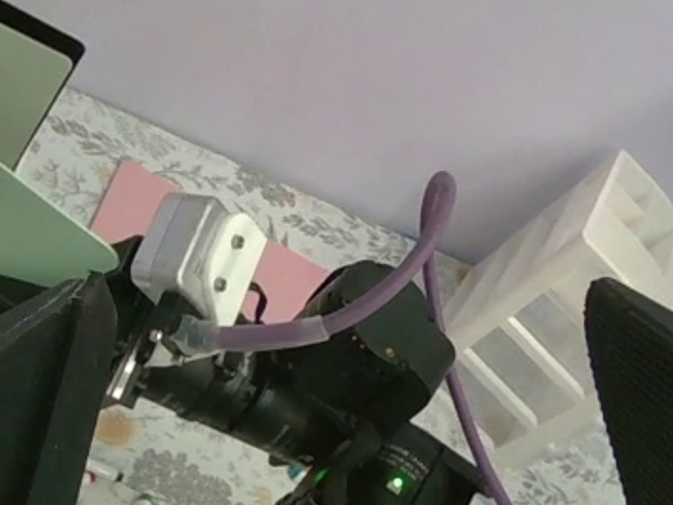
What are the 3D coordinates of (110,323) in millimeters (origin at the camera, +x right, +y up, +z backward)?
(-41, -13, -151)

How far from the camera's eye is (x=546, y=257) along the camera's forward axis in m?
0.777

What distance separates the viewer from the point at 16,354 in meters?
0.109

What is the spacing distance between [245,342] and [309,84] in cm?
57.2

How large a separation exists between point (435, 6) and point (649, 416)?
2.350 feet

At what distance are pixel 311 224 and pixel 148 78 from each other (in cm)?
24.8

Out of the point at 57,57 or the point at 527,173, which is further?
the point at 527,173

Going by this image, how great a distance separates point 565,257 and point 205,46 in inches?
16.07

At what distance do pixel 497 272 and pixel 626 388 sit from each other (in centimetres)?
80.3

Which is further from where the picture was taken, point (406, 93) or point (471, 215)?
point (471, 215)

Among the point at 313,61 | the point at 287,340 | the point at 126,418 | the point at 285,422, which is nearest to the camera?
the point at 287,340

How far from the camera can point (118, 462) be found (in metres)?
0.657

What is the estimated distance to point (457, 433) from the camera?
2.937 feet

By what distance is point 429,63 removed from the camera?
0.835 m

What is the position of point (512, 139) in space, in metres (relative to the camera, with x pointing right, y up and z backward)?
(0.203, 0.130, -0.926)

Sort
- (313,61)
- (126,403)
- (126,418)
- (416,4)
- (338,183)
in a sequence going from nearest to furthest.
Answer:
(126,403)
(126,418)
(416,4)
(313,61)
(338,183)

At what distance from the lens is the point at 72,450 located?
0.131 meters

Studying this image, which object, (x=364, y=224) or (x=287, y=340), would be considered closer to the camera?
(x=287, y=340)

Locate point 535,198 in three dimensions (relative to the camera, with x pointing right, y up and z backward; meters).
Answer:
(0.249, 0.069, -1.010)

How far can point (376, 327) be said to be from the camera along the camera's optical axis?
0.360m

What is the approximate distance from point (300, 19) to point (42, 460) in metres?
0.717

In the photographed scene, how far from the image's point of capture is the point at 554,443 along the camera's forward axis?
0.859 meters

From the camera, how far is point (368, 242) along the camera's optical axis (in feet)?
3.274
